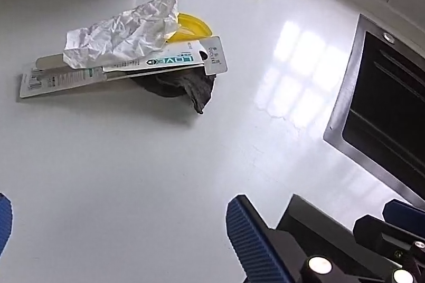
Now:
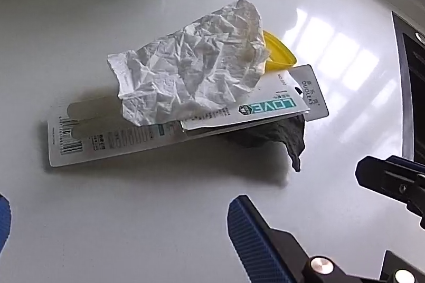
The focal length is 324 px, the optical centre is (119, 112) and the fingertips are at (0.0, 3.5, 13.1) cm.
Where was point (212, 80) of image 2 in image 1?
[130, 42]
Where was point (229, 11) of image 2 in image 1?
[158, 1]
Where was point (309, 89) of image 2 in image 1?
[213, 53]
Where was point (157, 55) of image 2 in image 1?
[99, 29]
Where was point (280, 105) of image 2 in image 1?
[180, 60]
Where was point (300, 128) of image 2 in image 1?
[207, 83]
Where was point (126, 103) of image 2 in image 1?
[66, 53]
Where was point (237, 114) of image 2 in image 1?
[144, 64]
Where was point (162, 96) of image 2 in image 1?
[92, 50]
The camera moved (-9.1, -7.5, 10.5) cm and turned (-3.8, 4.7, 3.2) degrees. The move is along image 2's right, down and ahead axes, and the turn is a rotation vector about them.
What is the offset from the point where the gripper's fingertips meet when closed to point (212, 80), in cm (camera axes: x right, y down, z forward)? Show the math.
Same point in image 1: (130, 42)
Lens distortion: small
Without the rotation = (130, 42) rotated by (3.8, -4.7, -3.2) degrees = (99, 19)
Parallax in x = 99 - 212 = -113 px
Pixels from centre = 99 - 119 = -20 px
Depth = (focal length * move right - pixels from centre * move ahead) / parallax = (324 * (-9.1) - (-20) * 10.5) / (-113) = (-2948.4 - (-210)) / (-113) = -2738.4 / (-113) = 24.2 cm
Right of the camera: about 7.1 cm
Down from the camera: about -2.5 cm
Offset = (right, down, depth) - fingertips = (7.1, -2.5, 24.2) - (0.0, 3.5, 13.1) = (7.1, -6.0, 11.1) cm
If I closed now, would that point be between the fingertips? no
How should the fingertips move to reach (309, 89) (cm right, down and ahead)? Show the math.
Same point in image 1: (213, 53)
Lens distortion: too large to triangulate
Depth by eye: about 24.6 cm
Right of the camera: about 16.4 cm
Down from the camera: about -2.0 cm
Offset = (right, down, depth) - fingertips = (16.4, -2.0, 24.6) - (0.0, 3.5, 13.1) = (16.4, -5.5, 11.5) cm
If I closed now, would that point be between the fingertips? no
